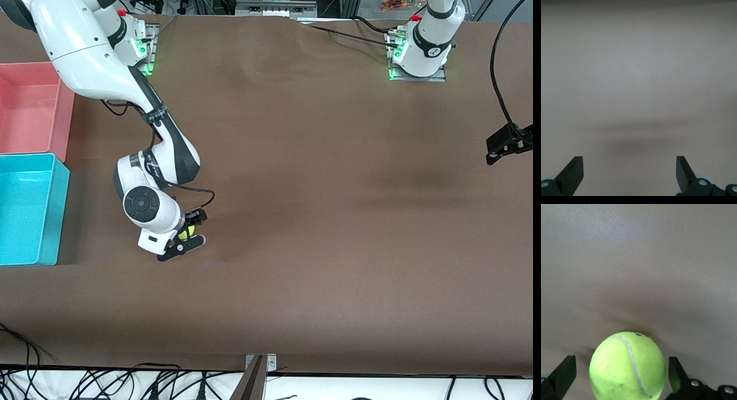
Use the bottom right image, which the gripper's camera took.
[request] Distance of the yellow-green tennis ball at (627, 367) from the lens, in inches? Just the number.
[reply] 4.5
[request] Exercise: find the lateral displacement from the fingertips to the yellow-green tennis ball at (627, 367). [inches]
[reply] right 0.2
